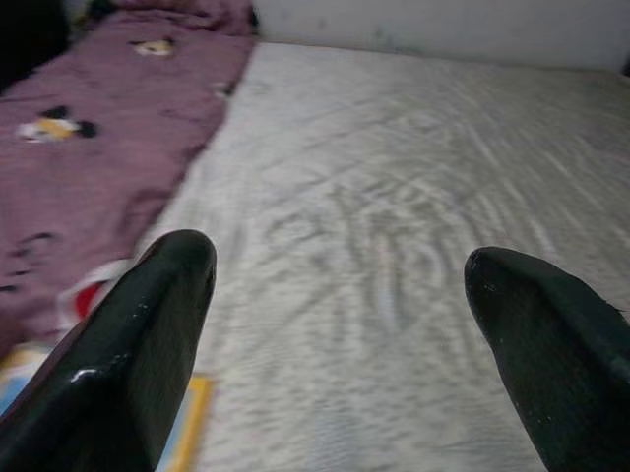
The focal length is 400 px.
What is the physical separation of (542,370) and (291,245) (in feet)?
1.63

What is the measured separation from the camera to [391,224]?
0.61 meters

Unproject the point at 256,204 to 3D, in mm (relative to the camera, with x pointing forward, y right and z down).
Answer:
(628, -94, -53)

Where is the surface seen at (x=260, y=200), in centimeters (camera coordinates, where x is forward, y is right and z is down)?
(63.8, -9.0, -6.0)

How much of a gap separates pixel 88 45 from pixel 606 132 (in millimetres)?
1310

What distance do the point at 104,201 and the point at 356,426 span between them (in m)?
0.43

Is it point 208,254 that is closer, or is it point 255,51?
point 208,254

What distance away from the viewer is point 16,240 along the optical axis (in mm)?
482

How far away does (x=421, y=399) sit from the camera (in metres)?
0.40

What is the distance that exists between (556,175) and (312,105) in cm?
53.6

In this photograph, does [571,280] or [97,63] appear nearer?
[571,280]

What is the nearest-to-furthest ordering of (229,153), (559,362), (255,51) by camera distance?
(559,362) → (229,153) → (255,51)

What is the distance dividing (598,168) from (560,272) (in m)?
0.93

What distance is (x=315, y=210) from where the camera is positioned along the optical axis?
0.62m

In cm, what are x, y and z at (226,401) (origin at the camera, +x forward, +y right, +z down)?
(38.7, -8.7, 15.9)

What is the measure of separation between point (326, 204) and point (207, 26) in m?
0.84

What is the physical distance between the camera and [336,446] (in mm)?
362

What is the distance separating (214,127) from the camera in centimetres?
79.2

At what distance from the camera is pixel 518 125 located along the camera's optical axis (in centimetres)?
94.6

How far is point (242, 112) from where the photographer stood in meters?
0.87

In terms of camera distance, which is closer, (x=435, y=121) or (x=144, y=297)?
(x=144, y=297)

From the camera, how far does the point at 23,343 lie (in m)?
0.39

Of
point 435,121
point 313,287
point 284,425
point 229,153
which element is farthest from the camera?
point 435,121
